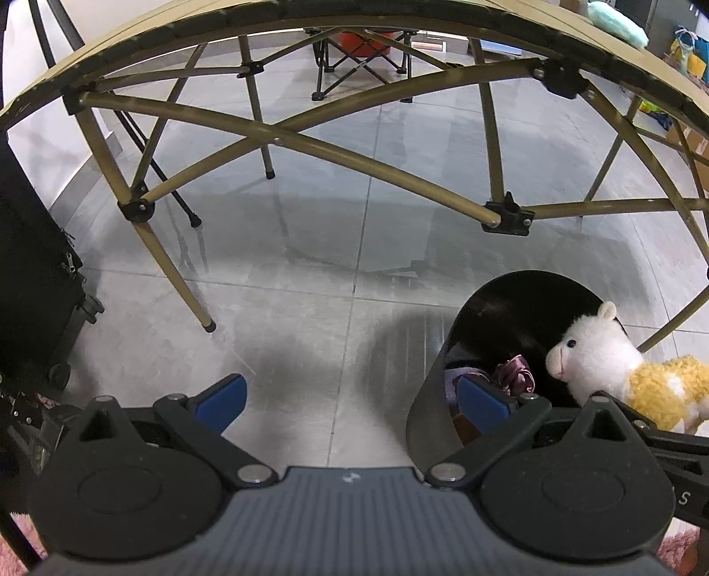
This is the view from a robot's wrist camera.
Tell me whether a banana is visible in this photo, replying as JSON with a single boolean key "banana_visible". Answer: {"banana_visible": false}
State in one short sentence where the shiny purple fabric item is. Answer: The shiny purple fabric item is inside the dark round bin.
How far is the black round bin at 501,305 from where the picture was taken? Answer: ~319 millimetres
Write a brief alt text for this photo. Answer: Robot gripper near a plush toy and a bin
